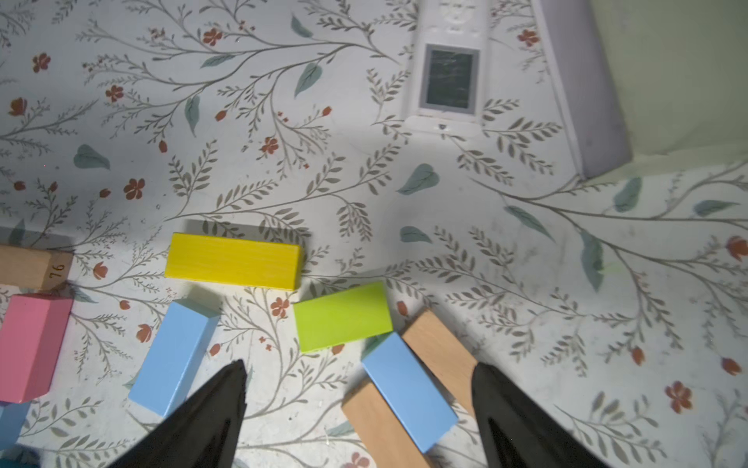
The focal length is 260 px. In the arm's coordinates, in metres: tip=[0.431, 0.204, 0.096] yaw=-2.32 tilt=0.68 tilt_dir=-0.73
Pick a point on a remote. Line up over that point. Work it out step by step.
Remote: pixel (447, 73)
Spot straight below the gripper: (366, 341)
Offset right in the picture ≈ 0.058 m
Offset up in the picture ≈ 0.173 m
Picture right, in the arm's axes = (cos(yaw), sin(yaw)) = (cos(-2.32), sin(-2.32)) = (-0.681, -0.732)
Picture up, in the arm's axes = (-sin(yaw), cos(yaw)) = (0.732, -0.681)
Move = offset right × picture right + offset up × picture up = 0.058 × (-0.681, -0.732) + 0.173 × (0.732, -0.681) = (0.087, -0.160) m
Goal = tip + move = (0.431, 0.204) + (0.087, -0.160) = (0.518, 0.044) m
Length of the move = √(0.087² + (-0.160)²) = 0.182 m
Lined up before the move (within 0.02 m)? 0.182 ≥ 0.02, so no
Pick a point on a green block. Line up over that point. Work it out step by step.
Green block: pixel (342, 315)
Spot straight below the gripper: (366, 341)
Offset right in the picture ≈ -0.016 m
Offset up in the picture ≈ 0.014 m
Picture right, in the arm's axes = (cos(yaw), sin(yaw)) = (cos(-2.32), sin(-2.32)) = (-0.681, -0.732)
Picture up, in the arm's axes = (-sin(yaw), cos(yaw)) = (0.732, -0.681)
Move = offset right × picture right + offset up × picture up = -0.016 × (-0.681, -0.732) + 0.014 × (0.732, -0.681) = (0.021, 0.002) m
Goal = tip + move = (0.431, 0.204) + (0.021, 0.002) = (0.452, 0.206) m
Length of the move = √(0.021² + 0.002²) = 0.021 m
Lined up before the move (within 0.02 m)? 0.021 ≥ 0.02, so no
